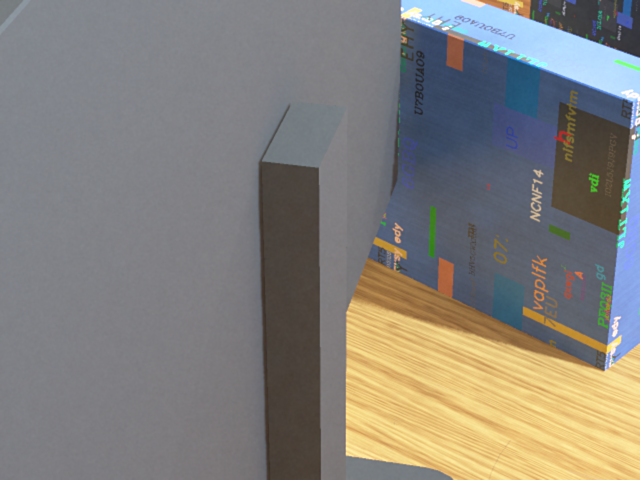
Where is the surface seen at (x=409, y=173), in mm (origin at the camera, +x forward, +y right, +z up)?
(1108, 58, 43)

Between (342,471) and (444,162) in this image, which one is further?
(444,162)

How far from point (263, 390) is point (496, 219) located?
0.32 m

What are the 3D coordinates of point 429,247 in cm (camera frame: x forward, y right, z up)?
(112.4, 7.2, -0.5)

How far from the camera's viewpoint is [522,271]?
1075mm

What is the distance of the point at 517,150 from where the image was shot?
3.395ft

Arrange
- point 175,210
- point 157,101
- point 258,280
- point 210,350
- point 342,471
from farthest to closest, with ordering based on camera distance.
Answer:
point 342,471 → point 258,280 → point 210,350 → point 175,210 → point 157,101

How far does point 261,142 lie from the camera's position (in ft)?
2.39

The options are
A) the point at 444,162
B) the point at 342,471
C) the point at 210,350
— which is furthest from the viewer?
the point at 444,162

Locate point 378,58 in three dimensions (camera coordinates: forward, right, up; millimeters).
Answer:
(981, 33, 104)

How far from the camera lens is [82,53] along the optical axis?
498 millimetres

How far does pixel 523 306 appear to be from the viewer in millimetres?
1087

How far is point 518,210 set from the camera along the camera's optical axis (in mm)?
1055

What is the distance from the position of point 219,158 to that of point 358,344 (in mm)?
440

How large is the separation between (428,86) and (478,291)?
0.14m

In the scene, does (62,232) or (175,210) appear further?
(175,210)

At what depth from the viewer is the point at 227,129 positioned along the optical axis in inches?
26.37

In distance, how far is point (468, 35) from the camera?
1.03 meters

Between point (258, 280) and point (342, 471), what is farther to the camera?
point (342, 471)

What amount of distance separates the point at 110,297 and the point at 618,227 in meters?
0.52

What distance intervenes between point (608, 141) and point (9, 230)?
0.58 m

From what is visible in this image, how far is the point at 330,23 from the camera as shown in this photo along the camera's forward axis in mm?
838

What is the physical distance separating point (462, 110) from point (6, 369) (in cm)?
61.9
